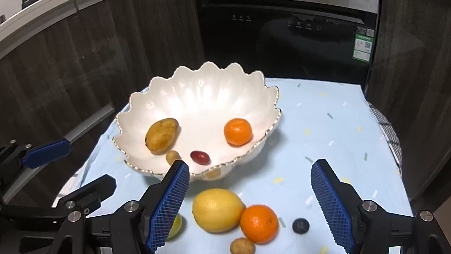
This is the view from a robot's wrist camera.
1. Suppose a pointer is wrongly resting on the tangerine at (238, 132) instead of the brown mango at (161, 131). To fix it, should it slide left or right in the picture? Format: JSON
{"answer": "left"}
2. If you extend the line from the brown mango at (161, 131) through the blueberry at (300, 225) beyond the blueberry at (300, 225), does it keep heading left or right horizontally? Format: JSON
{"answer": "right"}
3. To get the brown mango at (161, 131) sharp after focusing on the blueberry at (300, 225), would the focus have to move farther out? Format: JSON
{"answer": "yes"}
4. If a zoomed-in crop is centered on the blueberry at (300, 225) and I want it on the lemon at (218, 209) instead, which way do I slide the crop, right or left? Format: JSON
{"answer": "left"}
